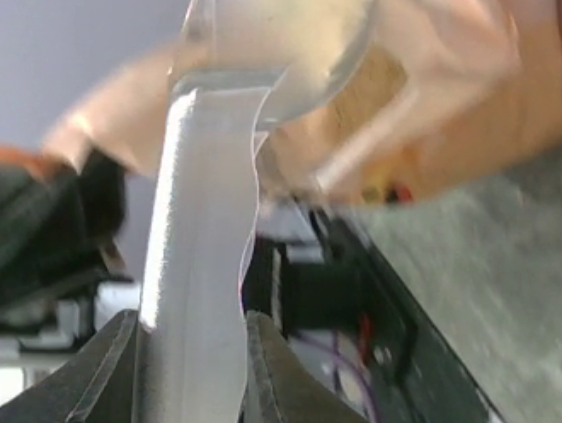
Assess if point <72, 12> is at a larger distance from the camera than point <305, 2>. Answer yes or no.
Yes
Distance of point <402, 348> from the lens? Use centimeters. No need to be exact.
The depth is 49 cm.
For my depth test, please say which of point <84, 174> and point <264, 29> is the farther object.
My answer is point <84, 174>.
